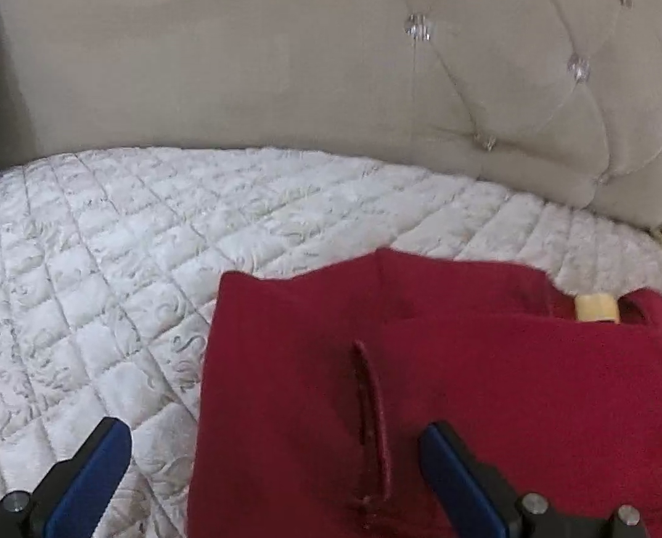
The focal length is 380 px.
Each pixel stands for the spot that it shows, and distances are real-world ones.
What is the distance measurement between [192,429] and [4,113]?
449mm

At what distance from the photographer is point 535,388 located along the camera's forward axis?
12.9cm

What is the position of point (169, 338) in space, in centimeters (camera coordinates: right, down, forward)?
(-7.7, 3.2, 16.7)

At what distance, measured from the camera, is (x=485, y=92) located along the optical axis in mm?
290

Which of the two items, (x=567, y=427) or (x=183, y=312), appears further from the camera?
(x=183, y=312)

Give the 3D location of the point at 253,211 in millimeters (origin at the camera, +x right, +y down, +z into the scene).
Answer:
(-50, -39, 244)

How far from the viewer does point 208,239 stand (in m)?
0.221

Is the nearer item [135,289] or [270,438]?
[270,438]

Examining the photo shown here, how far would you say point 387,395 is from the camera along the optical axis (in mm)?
127

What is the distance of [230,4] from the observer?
0.863ft

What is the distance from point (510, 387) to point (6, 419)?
223 mm

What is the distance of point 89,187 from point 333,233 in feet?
0.675

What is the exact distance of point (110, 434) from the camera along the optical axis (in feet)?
0.281

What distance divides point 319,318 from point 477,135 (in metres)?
0.262

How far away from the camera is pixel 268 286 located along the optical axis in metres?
0.165

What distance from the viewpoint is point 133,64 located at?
29.1 centimetres

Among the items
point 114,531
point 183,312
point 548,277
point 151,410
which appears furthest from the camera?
point 548,277
